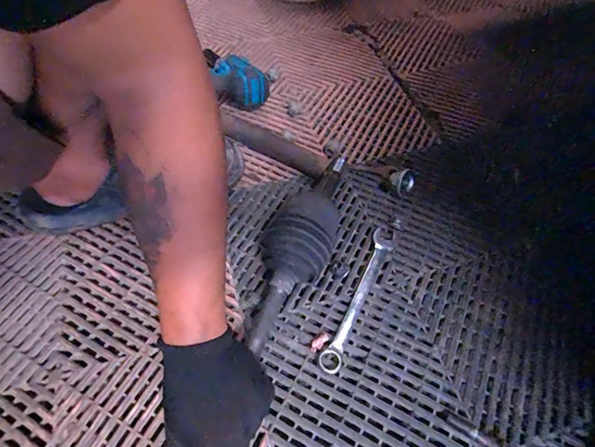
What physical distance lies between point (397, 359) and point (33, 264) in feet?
1.515

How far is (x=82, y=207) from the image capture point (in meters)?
0.451

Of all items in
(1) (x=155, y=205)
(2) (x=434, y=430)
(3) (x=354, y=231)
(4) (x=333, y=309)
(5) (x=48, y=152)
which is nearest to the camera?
(1) (x=155, y=205)

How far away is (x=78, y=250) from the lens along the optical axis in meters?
0.472

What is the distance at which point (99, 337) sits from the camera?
0.406 meters

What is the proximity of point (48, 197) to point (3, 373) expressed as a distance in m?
0.206

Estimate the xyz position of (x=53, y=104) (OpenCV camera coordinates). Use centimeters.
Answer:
(-22.9, -11.2, 33.7)

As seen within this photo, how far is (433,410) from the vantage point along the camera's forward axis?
0.372 meters

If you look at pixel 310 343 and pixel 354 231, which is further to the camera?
pixel 354 231

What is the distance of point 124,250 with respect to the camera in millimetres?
474

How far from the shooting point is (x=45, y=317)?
418 millimetres

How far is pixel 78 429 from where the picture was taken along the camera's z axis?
14.00 inches

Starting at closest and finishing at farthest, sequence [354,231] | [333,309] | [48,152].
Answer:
[48,152], [333,309], [354,231]

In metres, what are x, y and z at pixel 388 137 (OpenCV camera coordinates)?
(0.154, -0.145, 0.609)

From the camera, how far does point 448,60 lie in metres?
0.780

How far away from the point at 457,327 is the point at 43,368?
1.533ft

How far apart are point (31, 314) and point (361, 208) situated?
1.435 ft

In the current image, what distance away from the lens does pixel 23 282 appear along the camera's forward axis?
1.446 ft

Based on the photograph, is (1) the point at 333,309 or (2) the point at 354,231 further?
(2) the point at 354,231

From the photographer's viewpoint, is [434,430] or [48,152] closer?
[48,152]

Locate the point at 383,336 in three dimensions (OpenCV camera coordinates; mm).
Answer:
(99, 130, 414)

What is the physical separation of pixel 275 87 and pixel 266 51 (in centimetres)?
14.8

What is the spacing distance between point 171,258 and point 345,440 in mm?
253
